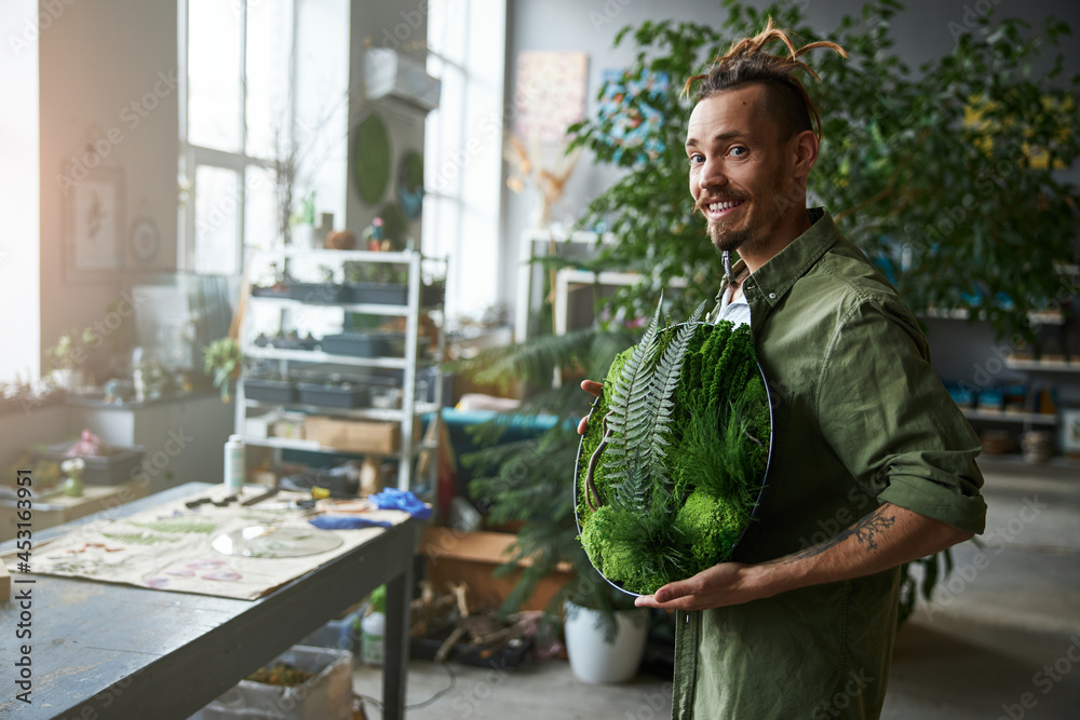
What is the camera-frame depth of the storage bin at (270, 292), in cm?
386.5
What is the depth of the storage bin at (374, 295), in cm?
379.7
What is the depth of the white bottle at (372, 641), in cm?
329.9
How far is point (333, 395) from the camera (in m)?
3.785
